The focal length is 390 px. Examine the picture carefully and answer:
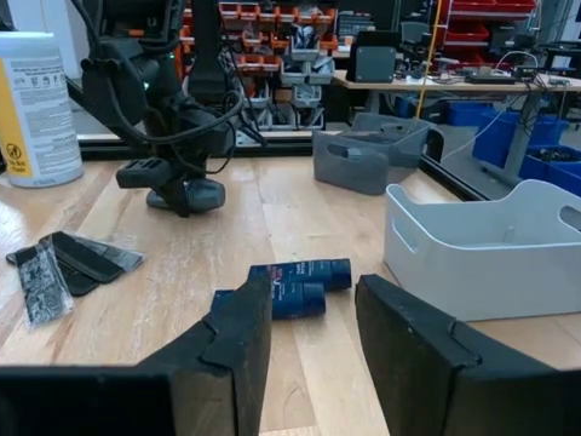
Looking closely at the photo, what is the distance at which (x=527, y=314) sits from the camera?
35.5 cm

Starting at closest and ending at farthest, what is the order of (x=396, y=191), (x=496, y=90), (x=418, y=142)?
1. (x=396, y=191)
2. (x=418, y=142)
3. (x=496, y=90)

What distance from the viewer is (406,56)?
8.692 ft

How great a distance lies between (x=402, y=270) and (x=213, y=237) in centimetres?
21.9

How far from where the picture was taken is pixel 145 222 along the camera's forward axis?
49.5 cm

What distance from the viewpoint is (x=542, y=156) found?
9.634 ft

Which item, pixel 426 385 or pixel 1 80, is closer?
pixel 426 385

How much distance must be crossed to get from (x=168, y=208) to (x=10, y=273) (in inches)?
7.76

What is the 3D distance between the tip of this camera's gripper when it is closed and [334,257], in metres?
0.334

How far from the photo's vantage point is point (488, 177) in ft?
10.196

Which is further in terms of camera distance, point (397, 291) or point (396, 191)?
point (396, 191)

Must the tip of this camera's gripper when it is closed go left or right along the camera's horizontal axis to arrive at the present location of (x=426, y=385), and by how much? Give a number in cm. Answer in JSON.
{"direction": "right", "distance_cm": 1.7}

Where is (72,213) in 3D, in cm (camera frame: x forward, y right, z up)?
(50.8, -29.1, 0.6)

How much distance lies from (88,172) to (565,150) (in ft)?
11.388

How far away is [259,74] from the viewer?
2.279 meters

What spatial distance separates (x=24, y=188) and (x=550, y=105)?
3.929 m

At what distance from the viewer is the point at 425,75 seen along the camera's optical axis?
234.9 cm

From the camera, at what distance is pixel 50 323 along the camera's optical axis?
12.65 inches

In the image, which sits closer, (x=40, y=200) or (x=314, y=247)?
(x=314, y=247)

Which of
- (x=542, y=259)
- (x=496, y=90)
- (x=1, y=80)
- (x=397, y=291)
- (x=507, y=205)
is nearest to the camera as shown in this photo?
(x=397, y=291)

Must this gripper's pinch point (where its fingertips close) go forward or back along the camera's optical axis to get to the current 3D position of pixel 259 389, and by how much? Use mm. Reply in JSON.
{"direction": "back", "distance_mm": 27}

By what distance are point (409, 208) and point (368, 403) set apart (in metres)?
0.224

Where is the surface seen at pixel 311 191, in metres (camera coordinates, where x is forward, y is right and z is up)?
(0.608, 0.032, 0.040)

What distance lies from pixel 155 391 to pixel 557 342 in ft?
1.277

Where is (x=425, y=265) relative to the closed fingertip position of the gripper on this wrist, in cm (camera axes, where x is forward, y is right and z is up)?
(22.7, 10.8, -2.2)

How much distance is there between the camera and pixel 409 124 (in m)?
0.693

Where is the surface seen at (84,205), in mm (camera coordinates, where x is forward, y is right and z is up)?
(532, -288, 18)
